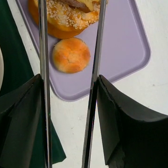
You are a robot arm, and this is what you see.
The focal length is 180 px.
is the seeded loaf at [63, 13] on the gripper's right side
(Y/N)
N
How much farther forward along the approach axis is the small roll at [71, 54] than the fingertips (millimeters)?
123
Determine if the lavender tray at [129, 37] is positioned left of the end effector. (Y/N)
N
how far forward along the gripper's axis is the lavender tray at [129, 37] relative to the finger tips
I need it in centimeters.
19.9
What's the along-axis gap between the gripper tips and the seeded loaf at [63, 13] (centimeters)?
12.1
